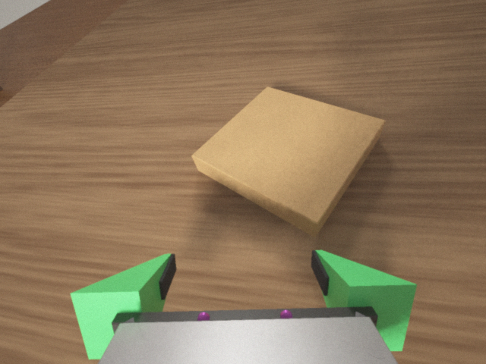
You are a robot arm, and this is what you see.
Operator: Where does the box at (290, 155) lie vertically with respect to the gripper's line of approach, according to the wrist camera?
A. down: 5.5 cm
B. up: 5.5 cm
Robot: B. up: 5.5 cm
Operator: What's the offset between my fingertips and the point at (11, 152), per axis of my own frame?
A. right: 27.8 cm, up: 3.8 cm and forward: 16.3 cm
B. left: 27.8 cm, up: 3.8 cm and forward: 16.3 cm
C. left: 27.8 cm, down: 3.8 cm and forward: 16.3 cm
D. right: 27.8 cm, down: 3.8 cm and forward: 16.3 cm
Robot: B. left: 27.8 cm, up: 3.8 cm and forward: 16.3 cm
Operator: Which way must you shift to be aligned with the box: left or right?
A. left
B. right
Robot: B. right
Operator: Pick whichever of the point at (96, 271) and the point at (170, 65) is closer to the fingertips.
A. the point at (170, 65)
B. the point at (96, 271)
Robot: B. the point at (96, 271)
